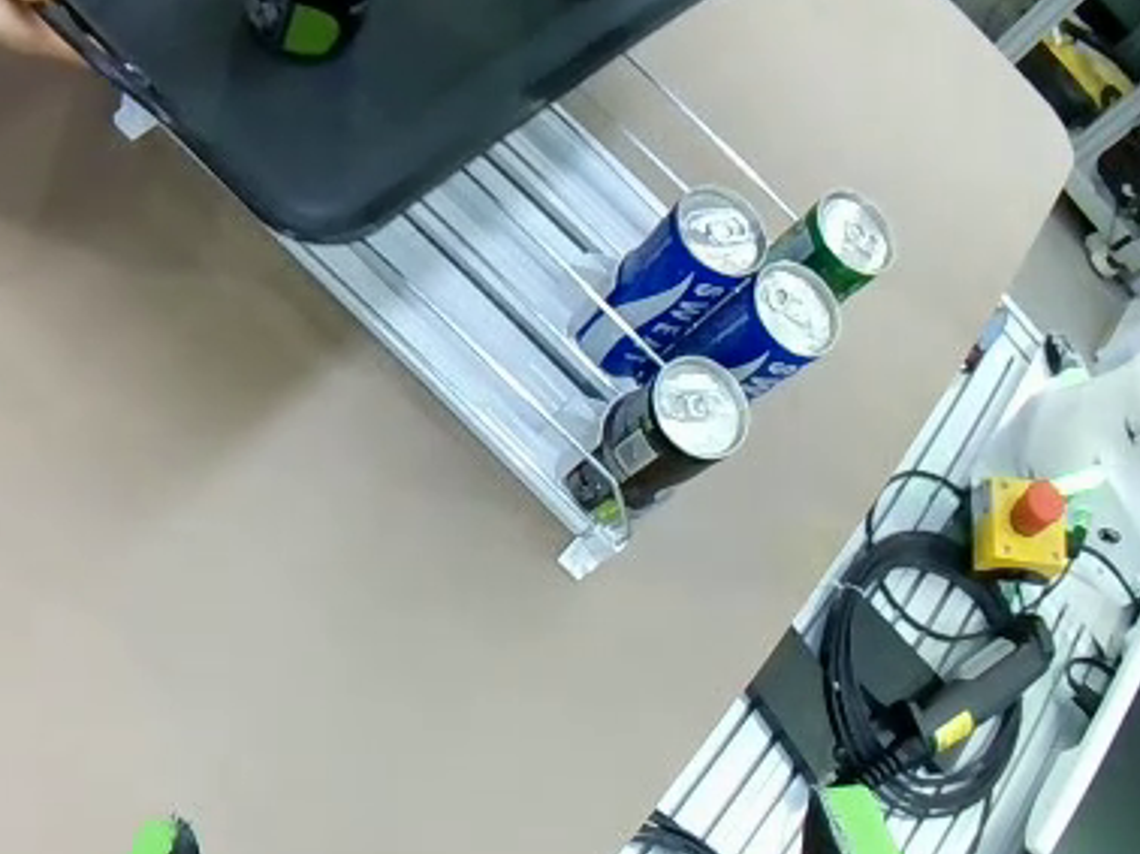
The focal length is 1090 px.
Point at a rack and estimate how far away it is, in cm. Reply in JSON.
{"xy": [478, 285], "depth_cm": 62.5}
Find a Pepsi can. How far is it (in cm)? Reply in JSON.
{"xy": [701, 254], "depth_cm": 50.8}
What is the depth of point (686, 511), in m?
0.632
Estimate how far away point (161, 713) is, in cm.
52.1
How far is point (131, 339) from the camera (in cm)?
56.6
